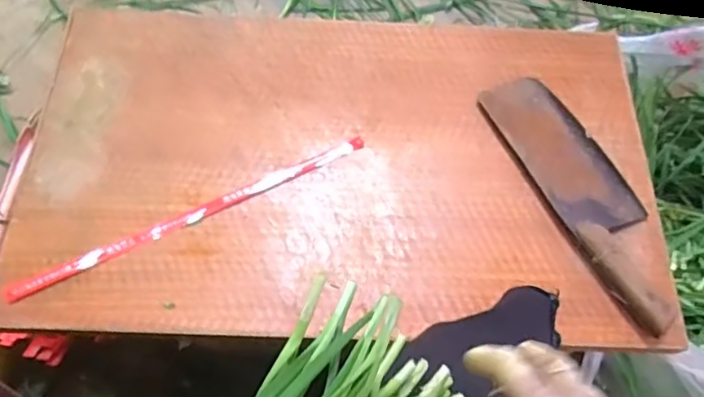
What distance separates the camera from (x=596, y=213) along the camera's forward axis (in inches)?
21.64

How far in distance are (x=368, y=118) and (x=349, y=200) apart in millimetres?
97

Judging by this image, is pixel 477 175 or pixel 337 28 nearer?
pixel 477 175

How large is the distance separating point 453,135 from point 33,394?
0.620 meters

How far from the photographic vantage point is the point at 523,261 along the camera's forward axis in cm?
54.0

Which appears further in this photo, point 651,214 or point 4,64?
point 4,64

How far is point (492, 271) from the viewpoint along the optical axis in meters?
0.535

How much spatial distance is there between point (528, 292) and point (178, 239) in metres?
0.313

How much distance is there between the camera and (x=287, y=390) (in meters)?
0.314

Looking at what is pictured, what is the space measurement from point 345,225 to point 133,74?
0.269 meters

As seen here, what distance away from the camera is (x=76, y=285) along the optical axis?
1.653 ft

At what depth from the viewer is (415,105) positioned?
1.992 ft

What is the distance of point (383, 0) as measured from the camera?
1.074m

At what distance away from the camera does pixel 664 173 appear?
0.812 m

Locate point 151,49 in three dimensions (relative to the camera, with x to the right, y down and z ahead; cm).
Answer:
(-20.6, -15.4, 59.9)

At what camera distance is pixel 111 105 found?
58.2 centimetres

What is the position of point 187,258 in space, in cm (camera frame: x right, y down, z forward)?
(-14.8, 5.4, 52.2)

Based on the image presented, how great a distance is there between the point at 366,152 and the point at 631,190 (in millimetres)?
263

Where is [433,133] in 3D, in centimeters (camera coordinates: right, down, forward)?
(8.3, -6.7, 59.3)

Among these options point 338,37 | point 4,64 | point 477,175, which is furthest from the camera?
point 4,64

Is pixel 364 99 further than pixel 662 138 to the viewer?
No

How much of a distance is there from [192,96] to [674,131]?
67.7 cm

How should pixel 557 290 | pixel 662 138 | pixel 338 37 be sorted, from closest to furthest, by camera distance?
1. pixel 557 290
2. pixel 338 37
3. pixel 662 138
